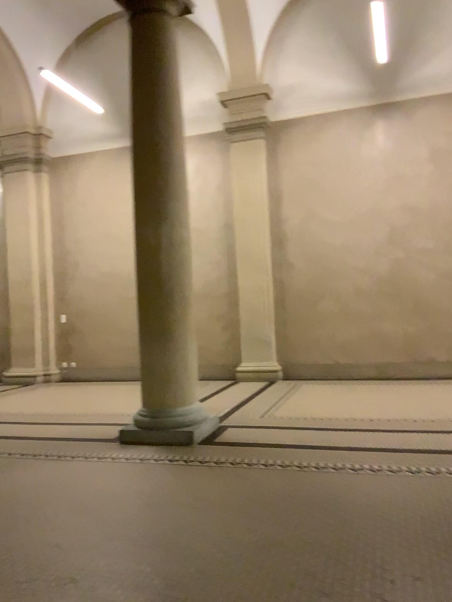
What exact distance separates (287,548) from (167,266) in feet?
8.93

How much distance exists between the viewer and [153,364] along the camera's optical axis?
457cm

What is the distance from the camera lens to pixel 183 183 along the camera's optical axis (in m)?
4.64

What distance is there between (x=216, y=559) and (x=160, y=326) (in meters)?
2.49

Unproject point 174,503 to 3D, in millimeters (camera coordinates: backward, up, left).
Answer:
(-2988, -1243, 302)

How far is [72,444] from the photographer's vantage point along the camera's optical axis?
4391 mm

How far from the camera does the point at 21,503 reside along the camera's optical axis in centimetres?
306

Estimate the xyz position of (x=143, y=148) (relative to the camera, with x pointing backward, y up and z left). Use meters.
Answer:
(-4.59, 1.34, 0.74)

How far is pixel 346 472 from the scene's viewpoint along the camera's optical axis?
11.3 ft

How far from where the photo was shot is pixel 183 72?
15.7 ft

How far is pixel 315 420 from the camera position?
4754mm

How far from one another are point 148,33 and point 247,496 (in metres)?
3.97

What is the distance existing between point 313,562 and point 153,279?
290 cm

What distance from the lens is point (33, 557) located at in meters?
2.37

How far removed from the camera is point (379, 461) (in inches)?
145

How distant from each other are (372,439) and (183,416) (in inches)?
64.2

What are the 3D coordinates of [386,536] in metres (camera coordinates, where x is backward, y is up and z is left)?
(-2.46, -1.19, -0.79)

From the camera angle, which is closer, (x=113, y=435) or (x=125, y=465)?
(x=125, y=465)

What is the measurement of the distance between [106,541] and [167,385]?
6.71 feet

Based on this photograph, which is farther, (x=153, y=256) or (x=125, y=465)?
(x=153, y=256)
